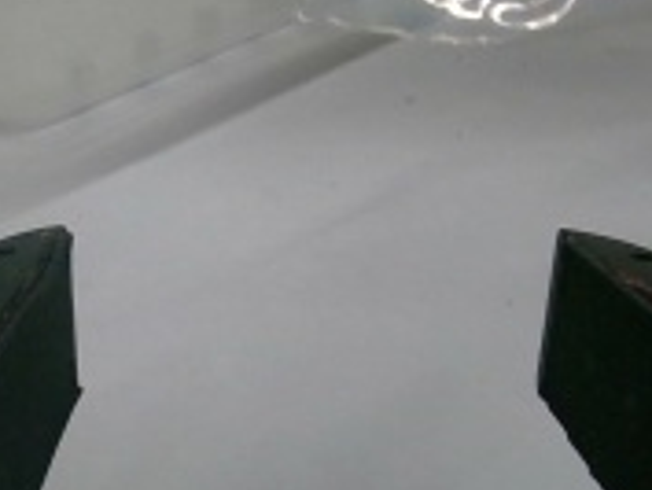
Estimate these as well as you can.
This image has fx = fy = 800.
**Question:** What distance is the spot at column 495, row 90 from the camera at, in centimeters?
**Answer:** 28.9 cm.

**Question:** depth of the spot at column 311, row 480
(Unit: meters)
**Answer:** 0.174 m.

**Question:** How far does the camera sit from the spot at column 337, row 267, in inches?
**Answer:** 8.6 in.

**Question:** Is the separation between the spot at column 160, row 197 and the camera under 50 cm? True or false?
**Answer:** True.

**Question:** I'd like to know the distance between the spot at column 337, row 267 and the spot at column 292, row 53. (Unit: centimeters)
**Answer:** 10.4 cm.

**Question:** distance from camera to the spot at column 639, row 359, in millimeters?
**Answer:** 87 mm.

